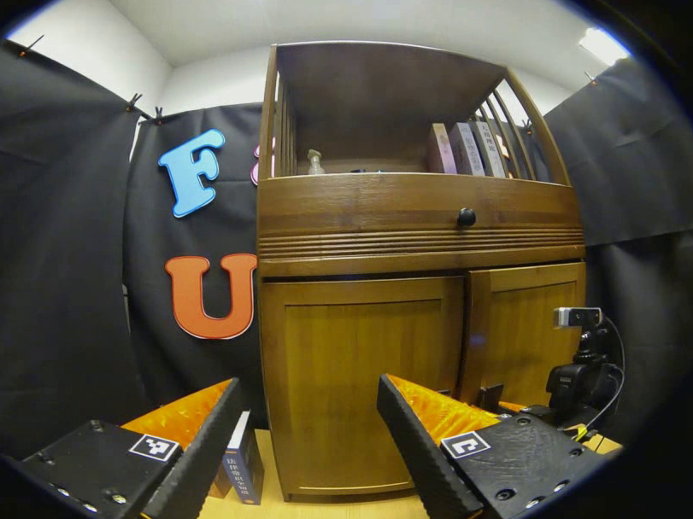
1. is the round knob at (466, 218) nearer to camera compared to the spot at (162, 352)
Yep
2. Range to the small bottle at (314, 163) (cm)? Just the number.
66.9
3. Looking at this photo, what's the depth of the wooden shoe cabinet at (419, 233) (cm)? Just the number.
34.3
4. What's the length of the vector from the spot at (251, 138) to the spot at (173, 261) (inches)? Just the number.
20.2
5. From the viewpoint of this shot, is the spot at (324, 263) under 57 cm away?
Yep
